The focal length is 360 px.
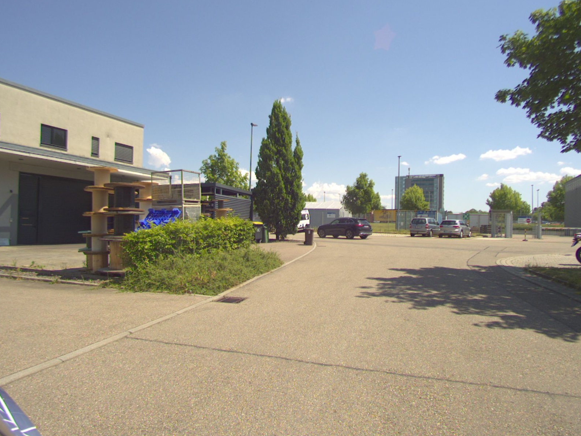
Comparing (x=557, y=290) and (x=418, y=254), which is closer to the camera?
(x=557, y=290)

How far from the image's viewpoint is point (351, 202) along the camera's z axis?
36784mm

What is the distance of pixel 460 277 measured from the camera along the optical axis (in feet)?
31.1

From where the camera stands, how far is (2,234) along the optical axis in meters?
20.3

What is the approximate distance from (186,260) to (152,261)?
0.77m

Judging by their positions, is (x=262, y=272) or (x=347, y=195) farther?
(x=347, y=195)

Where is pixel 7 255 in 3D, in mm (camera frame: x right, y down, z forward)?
(-12123, 1571, 15494)

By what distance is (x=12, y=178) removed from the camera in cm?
2068

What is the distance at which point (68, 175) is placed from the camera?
23.6 m

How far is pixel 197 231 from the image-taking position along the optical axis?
977cm

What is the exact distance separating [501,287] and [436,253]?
8.33m

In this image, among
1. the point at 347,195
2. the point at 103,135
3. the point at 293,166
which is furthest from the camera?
the point at 347,195

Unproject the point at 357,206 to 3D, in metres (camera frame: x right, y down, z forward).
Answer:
(6.69, -1.08, 36.13)

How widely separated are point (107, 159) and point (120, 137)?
6.90ft

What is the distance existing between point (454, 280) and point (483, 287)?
88 centimetres

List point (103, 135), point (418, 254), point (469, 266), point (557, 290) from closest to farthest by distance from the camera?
1. point (557, 290)
2. point (469, 266)
3. point (418, 254)
4. point (103, 135)

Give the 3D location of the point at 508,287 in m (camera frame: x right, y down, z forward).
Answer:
(4.74, 1.47, 7.97)

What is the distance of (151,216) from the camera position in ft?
35.6

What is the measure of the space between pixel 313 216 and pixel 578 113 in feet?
154

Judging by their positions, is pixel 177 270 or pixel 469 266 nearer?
pixel 177 270

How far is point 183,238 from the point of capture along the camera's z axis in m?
9.00

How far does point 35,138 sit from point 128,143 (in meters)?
6.72

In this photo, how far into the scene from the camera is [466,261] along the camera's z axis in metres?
13.0
